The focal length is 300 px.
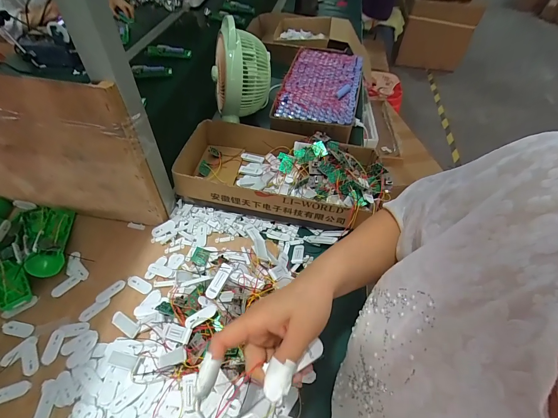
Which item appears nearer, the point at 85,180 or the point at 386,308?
the point at 386,308

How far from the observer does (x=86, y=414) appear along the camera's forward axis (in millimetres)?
395

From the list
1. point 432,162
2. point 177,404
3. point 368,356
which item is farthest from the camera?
point 432,162

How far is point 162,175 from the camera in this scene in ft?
1.771

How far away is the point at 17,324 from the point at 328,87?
81.1 centimetres

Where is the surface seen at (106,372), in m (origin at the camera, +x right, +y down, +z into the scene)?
(-0.246, 0.233, 0.428)

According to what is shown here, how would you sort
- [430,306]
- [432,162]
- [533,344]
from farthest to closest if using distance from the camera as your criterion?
1. [432,162]
2. [430,306]
3. [533,344]

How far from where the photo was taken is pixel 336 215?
1.875 ft

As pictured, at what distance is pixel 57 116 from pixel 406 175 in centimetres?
95.3

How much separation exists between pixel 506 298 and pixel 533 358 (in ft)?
0.127

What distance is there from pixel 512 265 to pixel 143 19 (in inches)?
48.39

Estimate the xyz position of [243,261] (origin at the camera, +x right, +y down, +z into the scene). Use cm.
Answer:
(-6.4, 9.6, 55.2)

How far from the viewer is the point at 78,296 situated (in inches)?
19.88

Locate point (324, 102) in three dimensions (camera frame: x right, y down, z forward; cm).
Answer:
(11.4, -26.8, 75.7)

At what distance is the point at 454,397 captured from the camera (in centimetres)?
21.3

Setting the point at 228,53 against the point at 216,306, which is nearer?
the point at 216,306

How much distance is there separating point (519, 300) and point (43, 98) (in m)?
0.520

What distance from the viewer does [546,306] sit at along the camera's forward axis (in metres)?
0.180

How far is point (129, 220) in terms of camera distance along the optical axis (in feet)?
1.949

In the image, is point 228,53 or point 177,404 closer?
point 177,404

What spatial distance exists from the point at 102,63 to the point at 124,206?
0.280 metres

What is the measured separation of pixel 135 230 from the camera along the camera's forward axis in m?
0.586

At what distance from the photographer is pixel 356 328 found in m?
0.339
